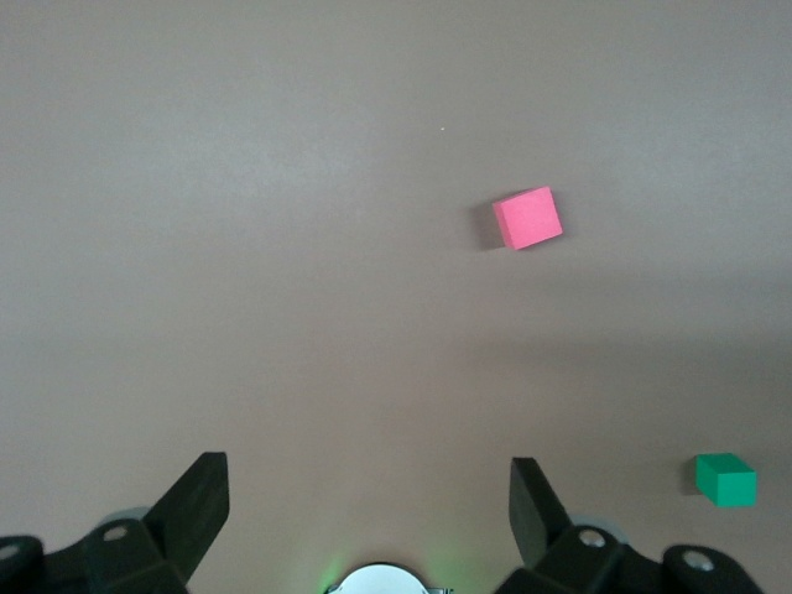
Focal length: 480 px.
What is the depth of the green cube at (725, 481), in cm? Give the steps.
True size ≈ 7.2 cm
Endpoints: (725, 453), (725, 506)
Size in pixels = 506 - 453 = 53 px
Distance = focal length * true size / size in pixels = 480 * 7.2 / 53 = 65.2 cm
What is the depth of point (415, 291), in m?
0.65
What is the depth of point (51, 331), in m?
0.68
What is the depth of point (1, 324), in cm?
67.6
